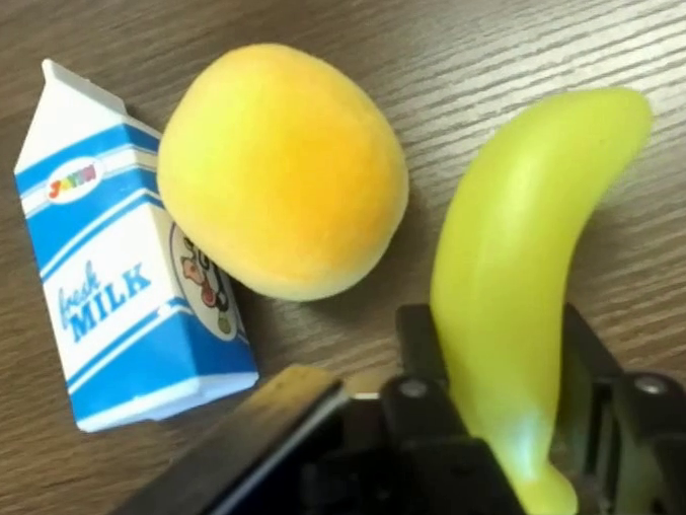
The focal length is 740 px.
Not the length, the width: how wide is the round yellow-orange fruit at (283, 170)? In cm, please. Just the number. 6.5
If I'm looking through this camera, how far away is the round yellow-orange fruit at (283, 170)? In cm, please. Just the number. 17.4
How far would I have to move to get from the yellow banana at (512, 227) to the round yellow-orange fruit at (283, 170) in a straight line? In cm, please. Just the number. 5.5
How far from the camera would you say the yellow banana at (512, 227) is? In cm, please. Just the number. 16.0
